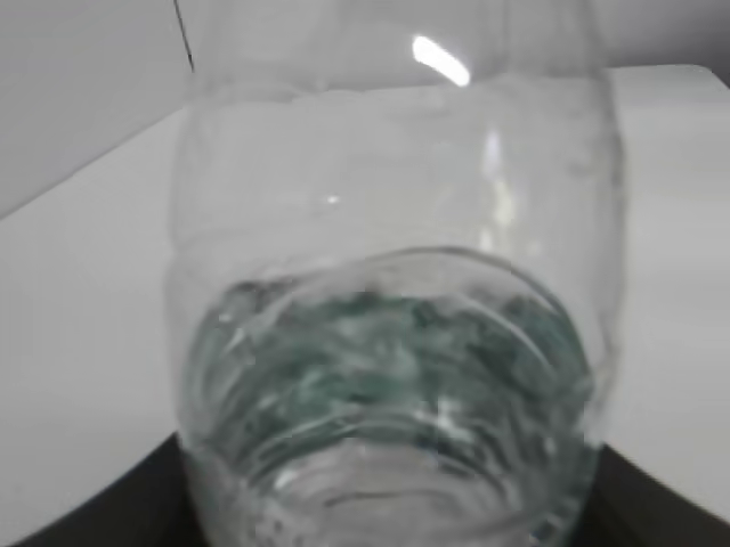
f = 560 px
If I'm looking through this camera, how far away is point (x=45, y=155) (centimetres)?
48 cm

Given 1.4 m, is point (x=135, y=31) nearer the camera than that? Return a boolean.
true

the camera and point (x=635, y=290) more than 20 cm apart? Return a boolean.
true

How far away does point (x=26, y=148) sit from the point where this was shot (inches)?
18 in

